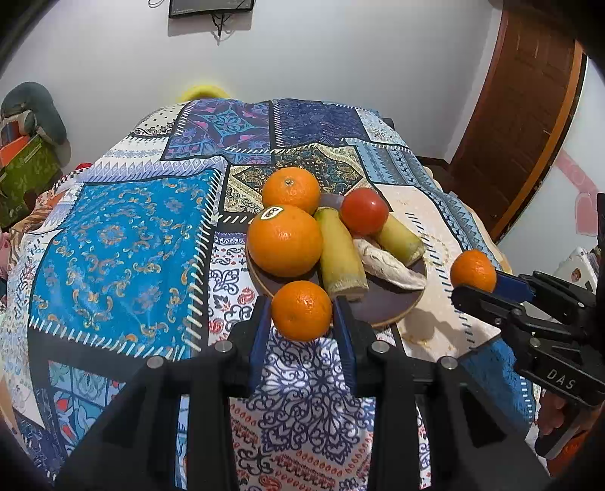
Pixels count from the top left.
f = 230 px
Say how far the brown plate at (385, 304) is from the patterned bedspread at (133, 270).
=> About 24.9 centimeters.
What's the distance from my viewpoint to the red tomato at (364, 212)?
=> About 21.8 centimeters.
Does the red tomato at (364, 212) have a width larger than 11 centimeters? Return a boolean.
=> False
